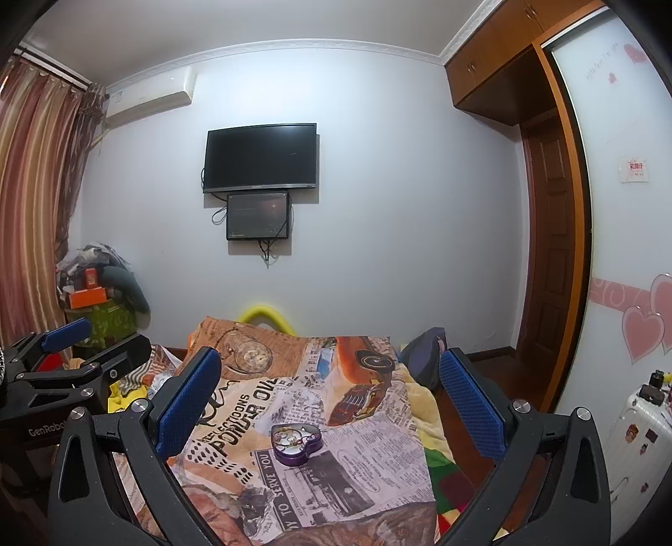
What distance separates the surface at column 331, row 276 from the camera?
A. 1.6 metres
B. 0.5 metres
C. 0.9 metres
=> A
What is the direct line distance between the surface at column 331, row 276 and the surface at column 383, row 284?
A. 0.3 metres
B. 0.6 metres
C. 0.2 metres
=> A
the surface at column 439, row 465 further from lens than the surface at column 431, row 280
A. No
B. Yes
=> A
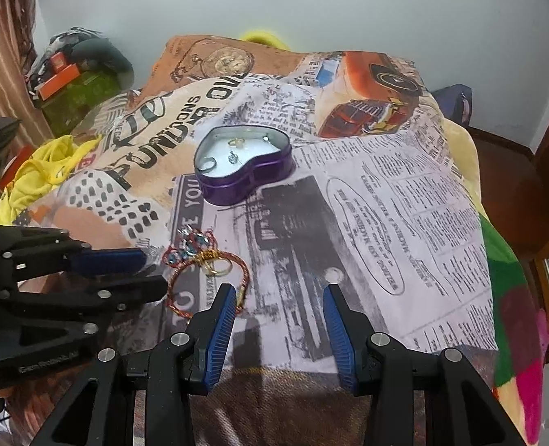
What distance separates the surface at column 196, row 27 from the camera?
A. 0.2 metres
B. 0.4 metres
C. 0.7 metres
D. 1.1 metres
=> D
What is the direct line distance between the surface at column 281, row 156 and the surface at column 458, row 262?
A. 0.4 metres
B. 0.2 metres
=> B
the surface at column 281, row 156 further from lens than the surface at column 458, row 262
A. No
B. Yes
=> B
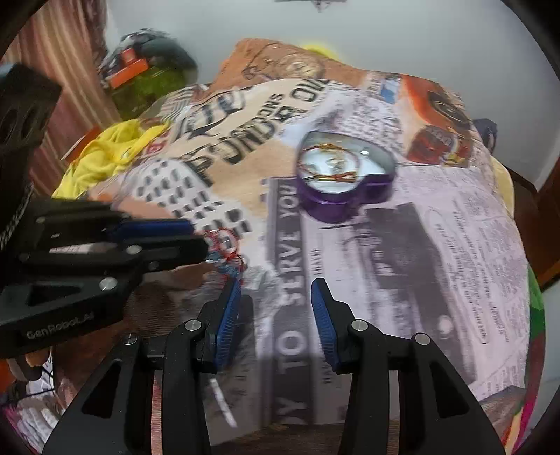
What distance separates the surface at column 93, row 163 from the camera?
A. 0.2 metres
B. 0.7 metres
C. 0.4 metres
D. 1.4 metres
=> C
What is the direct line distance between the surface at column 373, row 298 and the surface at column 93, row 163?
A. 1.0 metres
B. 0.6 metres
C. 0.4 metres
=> B
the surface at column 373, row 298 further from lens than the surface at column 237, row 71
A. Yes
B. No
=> B
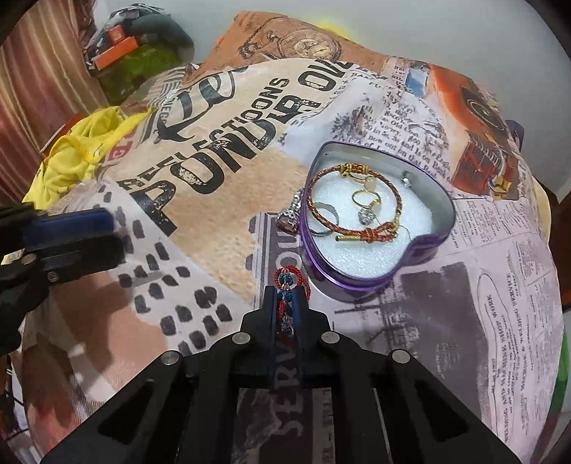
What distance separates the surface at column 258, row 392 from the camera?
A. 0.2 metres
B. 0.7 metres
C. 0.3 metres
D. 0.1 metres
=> D
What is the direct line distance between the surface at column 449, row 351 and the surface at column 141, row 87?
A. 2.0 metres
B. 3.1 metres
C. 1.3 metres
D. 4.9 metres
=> C
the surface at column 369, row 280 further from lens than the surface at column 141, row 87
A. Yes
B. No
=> B
